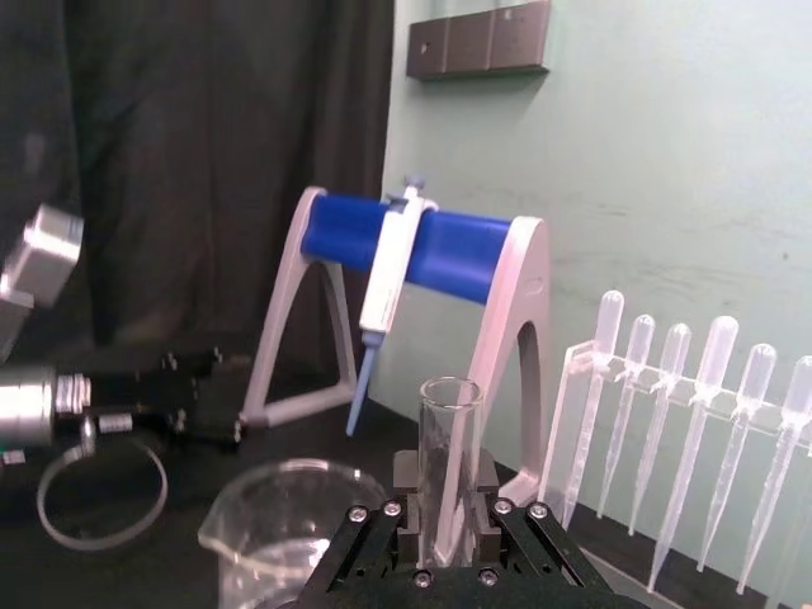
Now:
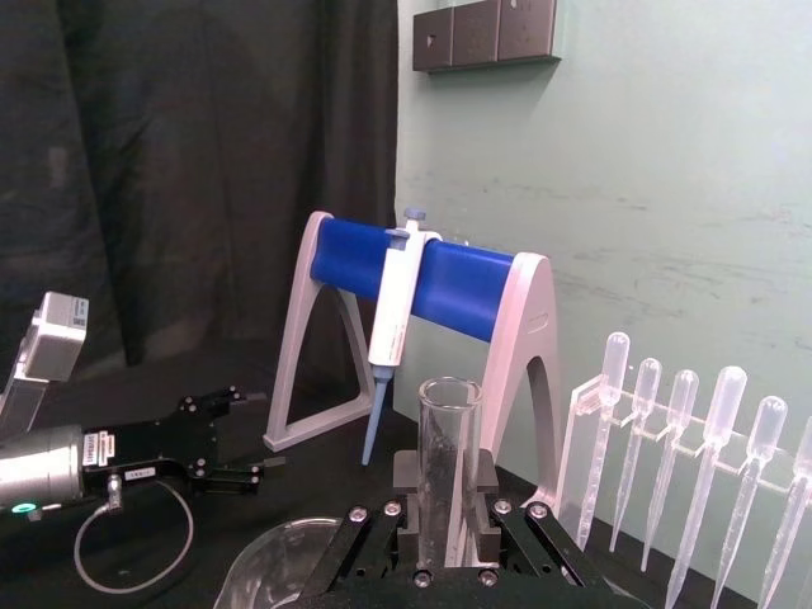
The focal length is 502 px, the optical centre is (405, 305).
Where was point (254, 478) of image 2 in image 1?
[236, 436]
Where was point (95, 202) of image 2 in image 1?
[79, 173]
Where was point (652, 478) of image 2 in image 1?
[626, 482]
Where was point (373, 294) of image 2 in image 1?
[367, 262]
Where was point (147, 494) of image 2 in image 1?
[118, 464]
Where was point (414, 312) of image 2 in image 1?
[408, 278]
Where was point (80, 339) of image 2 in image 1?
[74, 257]
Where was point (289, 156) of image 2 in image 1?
[279, 149]
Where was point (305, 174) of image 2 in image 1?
[293, 168]
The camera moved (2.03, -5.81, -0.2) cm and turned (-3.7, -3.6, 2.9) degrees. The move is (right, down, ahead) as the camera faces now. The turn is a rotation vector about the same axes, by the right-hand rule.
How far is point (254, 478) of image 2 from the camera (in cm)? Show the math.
In image 1: (236, 436)
Lens distortion: small
Without the rotation = (236, 436) rotated by (3.7, 3.6, -2.9) degrees = (278, 407)
Disparity in y = 407 − 478 = -71 px
Pixels from centre = 407 − 305 = 102 px
Depth = (focal length × move down − pixels from centre × move ahead) ÷ disparity = (502 × (-5.81) − 102 × (-0.2)) ÷ (-71) = (-2916.62 − (-20.4)) ÷ (-71) = -2896.22 ÷ (-71) = 40.8 cm
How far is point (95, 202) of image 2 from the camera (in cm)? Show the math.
In image 1: (79, 173)
Lens distortion: small
Without the rotation = (79, 173) rotated by (3.7, 3.6, -2.9) degrees = (110, 159)
Disparity in y = 159 − 202 = -43 px
Pixels from centre = 159 − 305 = -146 px
Depth = (focal length × move down − pixels from centre × move ahead) ÷ disparity = (502 × (-5.81) − (-146) × (-0.2)) ÷ (-43) = (-2916.62 − 29.2) ÷ (-43) = -2945.82 ÷ (-43) = 68.5 cm
